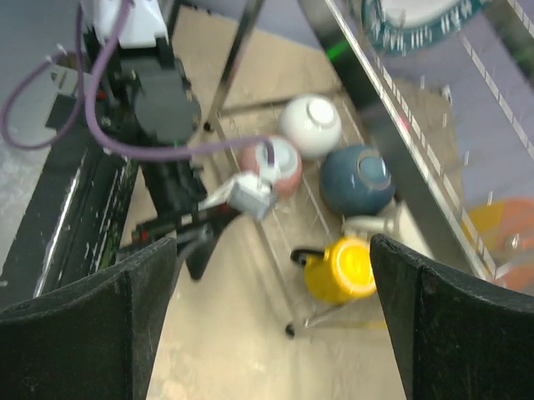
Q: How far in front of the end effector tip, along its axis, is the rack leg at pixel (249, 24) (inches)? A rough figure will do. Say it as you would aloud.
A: Thirteen inches.
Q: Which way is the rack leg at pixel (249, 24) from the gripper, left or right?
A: Left.
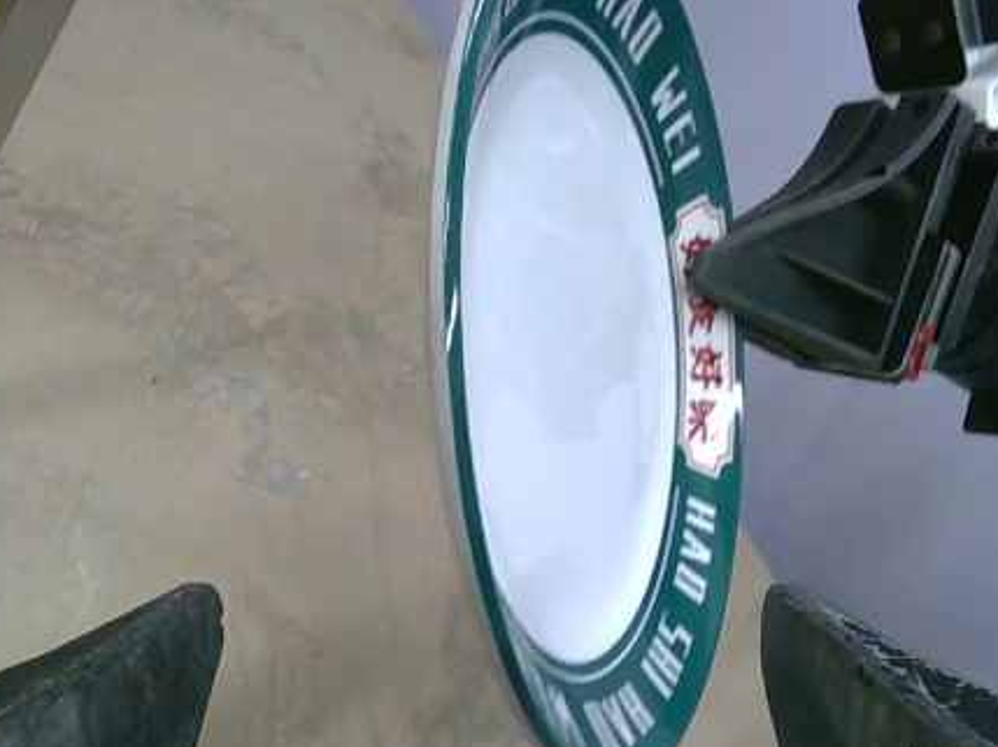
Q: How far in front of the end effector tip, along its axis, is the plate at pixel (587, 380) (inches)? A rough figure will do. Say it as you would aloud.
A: Three inches.
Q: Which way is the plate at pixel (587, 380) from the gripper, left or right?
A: Right.
